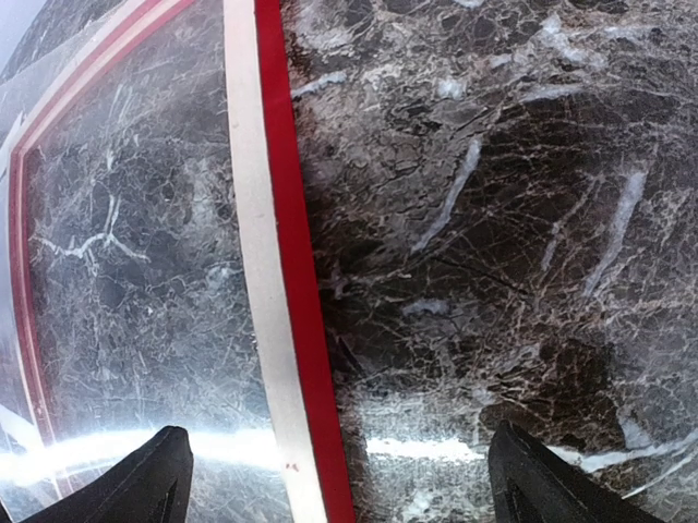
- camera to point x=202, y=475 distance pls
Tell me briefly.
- Roughly 16.9 cm.
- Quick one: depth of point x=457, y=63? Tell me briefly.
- Somewhere near 10.8 cm.
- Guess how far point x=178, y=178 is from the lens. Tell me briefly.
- Depth: 16.5 cm.
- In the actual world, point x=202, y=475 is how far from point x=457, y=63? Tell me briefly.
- 22.1 cm
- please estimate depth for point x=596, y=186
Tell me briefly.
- Roughly 9.2 cm from the viewpoint.
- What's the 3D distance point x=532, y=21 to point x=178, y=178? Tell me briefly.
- Just about 16.3 cm.
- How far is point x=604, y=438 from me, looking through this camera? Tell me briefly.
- About 9.0 cm from the camera.
